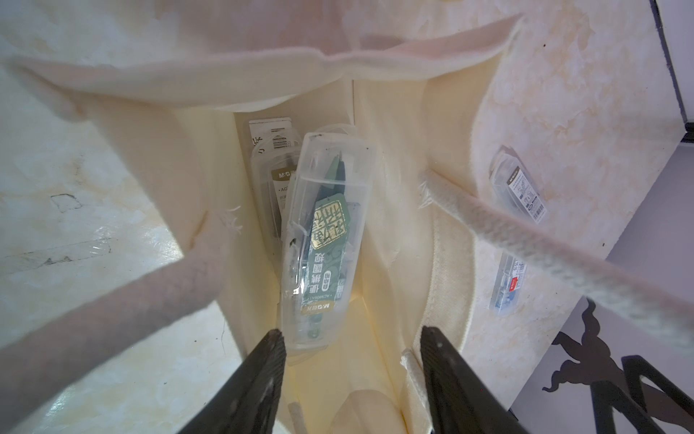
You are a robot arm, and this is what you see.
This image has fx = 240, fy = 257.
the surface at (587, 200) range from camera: 42 centimetres
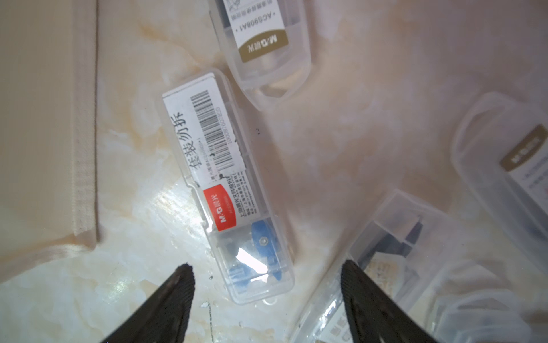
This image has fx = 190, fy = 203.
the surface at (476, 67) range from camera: 11 centimetres
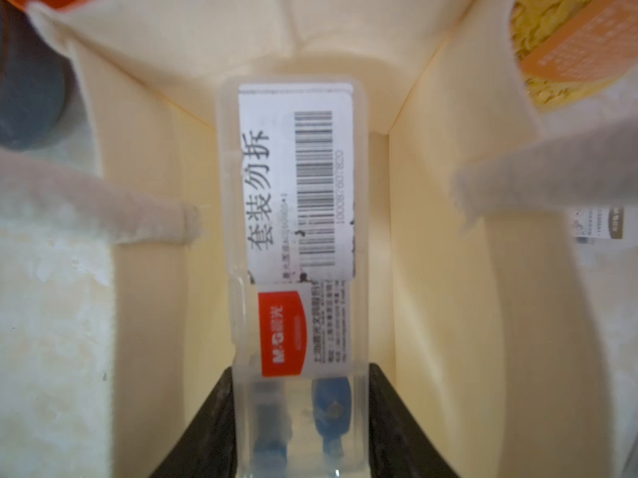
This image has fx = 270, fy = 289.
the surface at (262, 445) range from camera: 9 centimetres
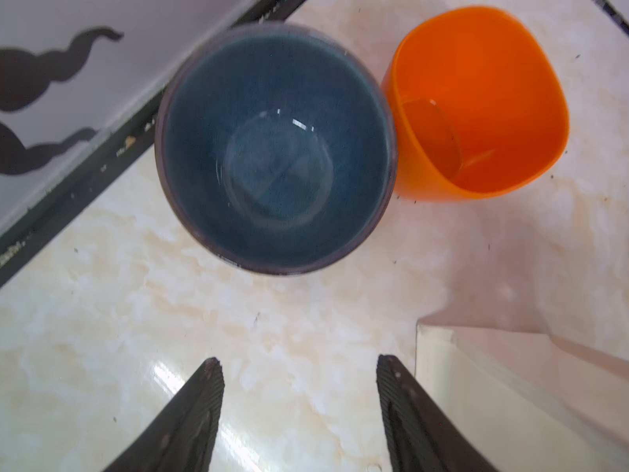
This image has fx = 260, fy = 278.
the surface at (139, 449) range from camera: 6 centimetres
